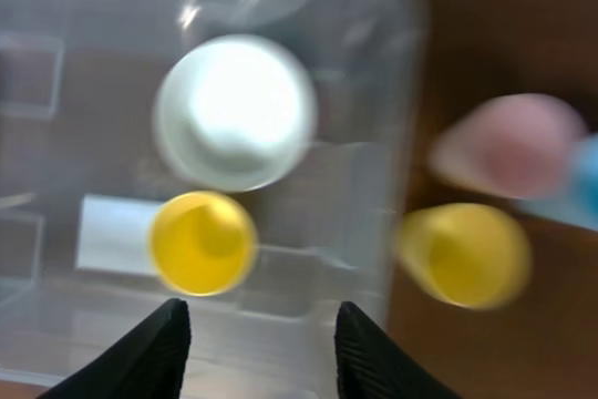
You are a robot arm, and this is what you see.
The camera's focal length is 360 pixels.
### Which way must the yellow cup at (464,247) move to reach the container at (31,128), left or right?
Left

### Measured from the yellow cup, is the container at (31,128) up or down in the camera frame?
Up

### moving the gripper 0.15m forward: do the fingertips end up short of the container at (31,128)?
Yes

### Quick check: if the gripper pushes 0.5m straight ahead, do the fingertips stop short of the yellow cup?
No

